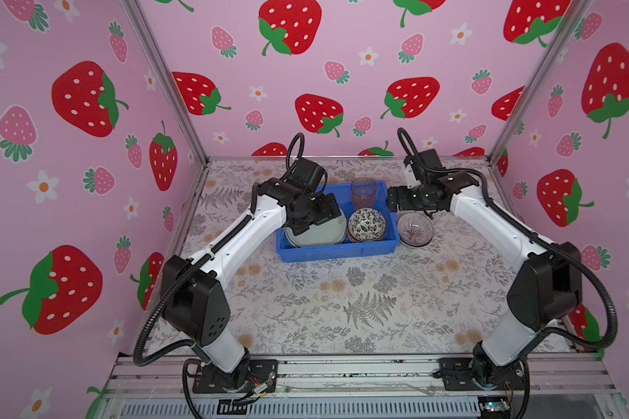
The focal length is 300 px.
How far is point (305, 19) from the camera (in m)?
0.873
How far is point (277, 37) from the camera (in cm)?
90.5
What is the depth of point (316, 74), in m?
1.003
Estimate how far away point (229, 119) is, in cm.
112.2
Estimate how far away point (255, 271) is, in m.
0.938
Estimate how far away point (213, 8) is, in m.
0.852
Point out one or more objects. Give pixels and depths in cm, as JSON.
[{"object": "aluminium front rail frame", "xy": [136, 387], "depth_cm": 74.4}]
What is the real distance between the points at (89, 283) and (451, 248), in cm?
98.5
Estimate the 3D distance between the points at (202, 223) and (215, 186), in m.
0.165
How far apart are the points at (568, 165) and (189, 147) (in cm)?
127.7
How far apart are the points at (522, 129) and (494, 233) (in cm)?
75.1
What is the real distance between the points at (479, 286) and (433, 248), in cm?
16.8
